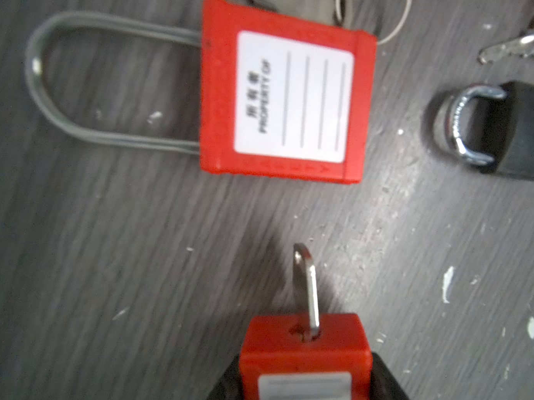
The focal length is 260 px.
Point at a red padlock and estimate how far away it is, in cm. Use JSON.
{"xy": [304, 361], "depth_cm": 7.4}
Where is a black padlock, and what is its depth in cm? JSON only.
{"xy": [528, 118], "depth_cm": 9.5}
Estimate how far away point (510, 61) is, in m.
0.103
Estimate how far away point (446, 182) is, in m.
0.106
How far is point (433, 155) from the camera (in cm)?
10.2
